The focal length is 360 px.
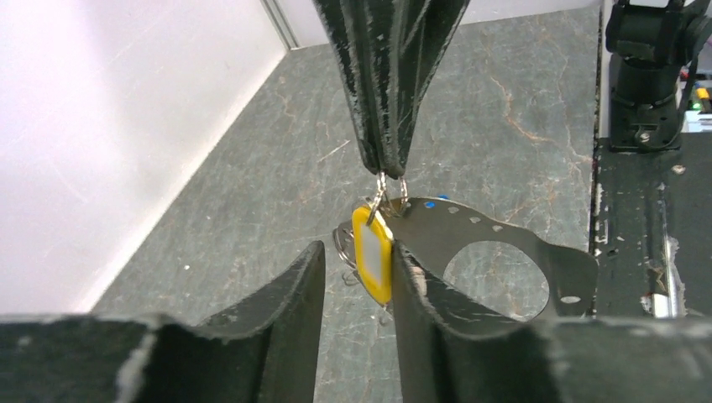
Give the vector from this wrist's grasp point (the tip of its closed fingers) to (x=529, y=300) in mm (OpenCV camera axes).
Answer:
(177, 83, 228)

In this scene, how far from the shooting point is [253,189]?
0.648 meters

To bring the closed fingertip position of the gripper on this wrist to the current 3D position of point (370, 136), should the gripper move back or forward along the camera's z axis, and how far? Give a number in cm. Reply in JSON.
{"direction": "back", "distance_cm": 3.4}

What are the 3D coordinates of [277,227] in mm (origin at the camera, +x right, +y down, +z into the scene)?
(-132, 40, 568)

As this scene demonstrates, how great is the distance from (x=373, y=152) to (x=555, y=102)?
519mm

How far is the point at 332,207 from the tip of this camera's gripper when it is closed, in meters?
0.408

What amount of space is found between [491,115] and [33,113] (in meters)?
0.698

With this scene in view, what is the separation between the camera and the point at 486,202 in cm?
46.7

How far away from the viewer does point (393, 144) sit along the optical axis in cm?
11.5

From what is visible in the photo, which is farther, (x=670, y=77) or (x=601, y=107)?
(x=601, y=107)

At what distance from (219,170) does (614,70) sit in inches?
27.03

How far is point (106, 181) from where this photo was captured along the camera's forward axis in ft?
2.080

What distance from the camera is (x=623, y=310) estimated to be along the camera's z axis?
13.47 inches

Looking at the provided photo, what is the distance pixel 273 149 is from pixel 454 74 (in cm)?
36.8

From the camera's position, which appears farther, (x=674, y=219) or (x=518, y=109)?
(x=518, y=109)

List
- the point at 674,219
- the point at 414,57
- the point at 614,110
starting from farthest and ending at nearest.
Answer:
the point at 614,110 > the point at 674,219 > the point at 414,57

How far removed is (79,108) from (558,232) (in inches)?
29.05

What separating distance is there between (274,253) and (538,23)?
62.4 cm

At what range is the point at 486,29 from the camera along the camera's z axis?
711 mm

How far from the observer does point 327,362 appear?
40.9cm

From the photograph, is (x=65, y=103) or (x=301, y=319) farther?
(x=65, y=103)

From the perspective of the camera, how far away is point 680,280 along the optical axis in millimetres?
339

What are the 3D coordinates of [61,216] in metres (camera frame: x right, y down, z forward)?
(-0.485, 0.022, 0.581)

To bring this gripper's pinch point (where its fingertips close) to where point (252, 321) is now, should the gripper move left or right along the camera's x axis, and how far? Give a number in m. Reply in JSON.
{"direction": "left", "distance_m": 0.020}

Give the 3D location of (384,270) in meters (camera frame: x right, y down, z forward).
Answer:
(0.009, 0.027, 0.143)

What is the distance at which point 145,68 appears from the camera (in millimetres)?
679

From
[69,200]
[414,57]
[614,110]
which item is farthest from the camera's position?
[69,200]
